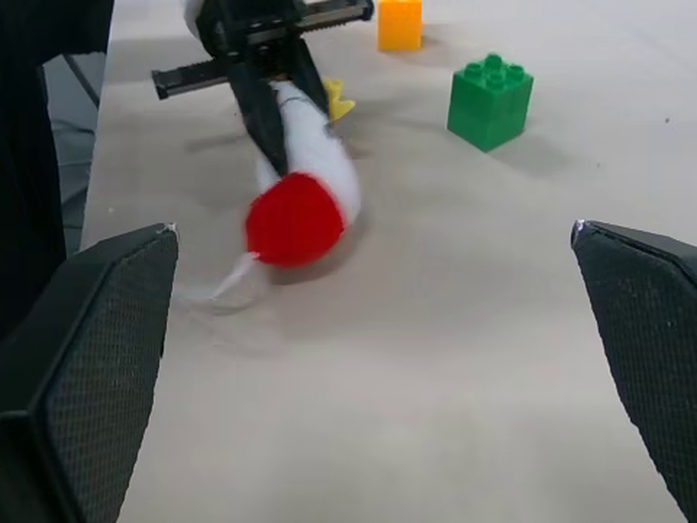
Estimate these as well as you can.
For my lab report, what is the width of the green cube @ (491,91)? I need it in mm. About 41 mm, judging by the image.
Tell me the distance from the viewpoint to the green cube @ (491,91). I need it in mm. Roughly 289 mm from the viewpoint.
